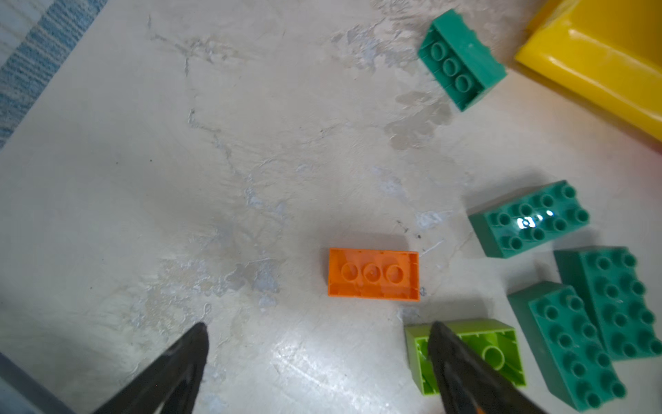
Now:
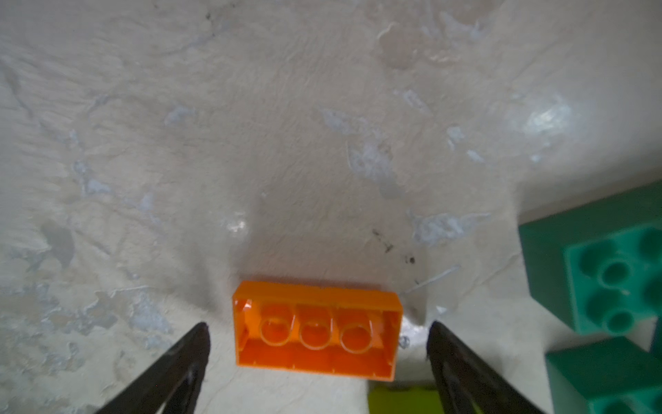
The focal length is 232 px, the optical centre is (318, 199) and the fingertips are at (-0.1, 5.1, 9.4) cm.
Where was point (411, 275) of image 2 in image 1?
[420, 246]
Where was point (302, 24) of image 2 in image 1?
[360, 134]
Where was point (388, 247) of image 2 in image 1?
[406, 229]
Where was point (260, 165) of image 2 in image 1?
[340, 189]
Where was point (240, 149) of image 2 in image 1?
[331, 182]
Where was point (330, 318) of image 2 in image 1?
[380, 262]
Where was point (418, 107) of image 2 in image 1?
[410, 164]
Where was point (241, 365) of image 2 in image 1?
[331, 295]
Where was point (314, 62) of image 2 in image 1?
[365, 147]
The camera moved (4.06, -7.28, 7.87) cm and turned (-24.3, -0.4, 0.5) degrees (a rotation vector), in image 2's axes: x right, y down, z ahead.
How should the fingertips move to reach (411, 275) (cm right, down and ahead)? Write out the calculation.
Same point in image 1: (420, 246)
Lens distortion: small
With the camera's turn undone = (420, 246) rotated by (24.3, 0.4, -0.5) degrees = (423, 145)
Parallax in y = 145 − 275 = -130 px
Pixels from centre = 145 − 199 = -54 px
Depth = (focal length × move down − pixels from centre × move ahead) / parallax = (232 × (-7.28) − (-54) × 7.87) / (-130) = (-1688.96 − (-424.98)) / (-130) = -1263.98 / (-130) = 9.7 cm
Right of the camera ≈ 3.9 cm
Down from the camera ≈ 3.0 cm
From the fingertips = (right, down, depth) − fingertips = (3.9, 3.0, 9.7) − (-0.1, 5.1, 9.4) = (4.0, -2.1, 0.3) cm
Between the fingers? maybe
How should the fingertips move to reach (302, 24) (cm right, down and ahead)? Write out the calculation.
Same point in image 1: (360, 134)
Lens distortion: small
With the camera's turn undone = (360, 134) rotated by (24.3, 0.4, -0.5) degrees = (371, 4)
Parallax in x = 371 − 302 = 69 px
Pixels from centre = 371 − 318 = 53 px
Depth = (focal length × move right − pixels from centre × move ahead) / parallax = (232 × 4.06 − 53 × 7.87) / 69 = (941.92 − 417.11) / 69 = 524.81 / 69 = 7.6 cm
Right of the camera ≈ -0.5 cm
Down from the camera ≈ -5.4 cm
From the fingertips = (right, down, depth) − fingertips = (-0.5, -5.4, 7.6) − (-0.1, 5.1, 9.4) = (-0.4, -10.5, -1.8) cm
Between the fingers? no
